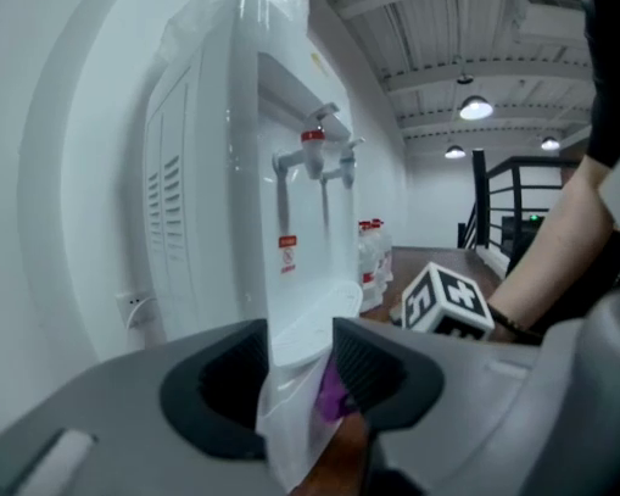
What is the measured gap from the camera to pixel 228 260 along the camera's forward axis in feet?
0.409

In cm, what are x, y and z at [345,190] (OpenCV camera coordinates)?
(6.8, -10.7, 33.7)

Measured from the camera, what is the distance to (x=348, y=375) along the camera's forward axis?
0.297 ft

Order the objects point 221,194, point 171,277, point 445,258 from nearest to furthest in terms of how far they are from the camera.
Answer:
point 221,194, point 171,277, point 445,258

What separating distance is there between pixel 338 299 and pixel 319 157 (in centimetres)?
22.1

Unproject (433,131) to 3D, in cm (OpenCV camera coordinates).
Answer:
(351.8, -314.2, 411.2)

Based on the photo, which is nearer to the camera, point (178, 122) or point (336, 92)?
point (178, 122)

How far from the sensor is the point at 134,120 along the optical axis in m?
0.279

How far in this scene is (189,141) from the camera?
136mm

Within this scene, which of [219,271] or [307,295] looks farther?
[307,295]

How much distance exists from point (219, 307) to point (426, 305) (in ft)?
0.602

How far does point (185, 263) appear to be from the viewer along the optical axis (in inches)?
6.77

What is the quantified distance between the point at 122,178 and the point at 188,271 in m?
0.393

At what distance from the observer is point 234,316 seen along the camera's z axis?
13.4cm

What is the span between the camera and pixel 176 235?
6.94 inches

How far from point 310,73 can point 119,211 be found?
498 mm

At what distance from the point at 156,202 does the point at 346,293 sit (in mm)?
335

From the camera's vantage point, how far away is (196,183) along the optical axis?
0.136 m

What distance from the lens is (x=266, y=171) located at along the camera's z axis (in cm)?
17.9

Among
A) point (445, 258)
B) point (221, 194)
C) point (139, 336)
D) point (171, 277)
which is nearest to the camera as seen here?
point (221, 194)

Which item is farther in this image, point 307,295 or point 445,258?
point 445,258

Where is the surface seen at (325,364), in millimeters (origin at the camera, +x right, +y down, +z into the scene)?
(27, 176, 256)

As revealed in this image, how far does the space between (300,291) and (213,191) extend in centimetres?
17.1
